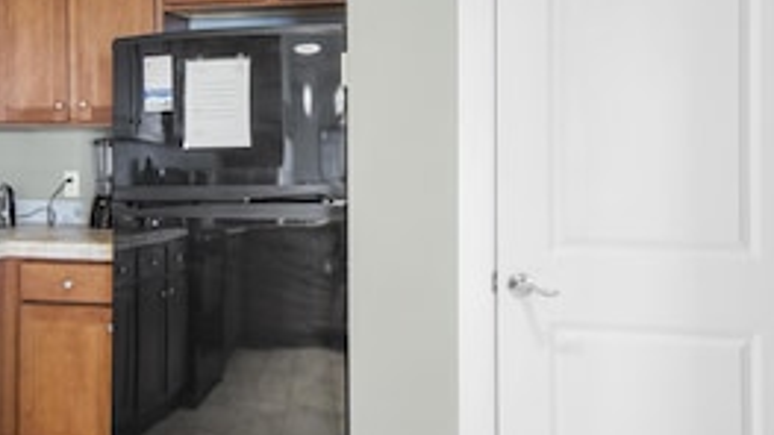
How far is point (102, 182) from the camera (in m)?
3.55
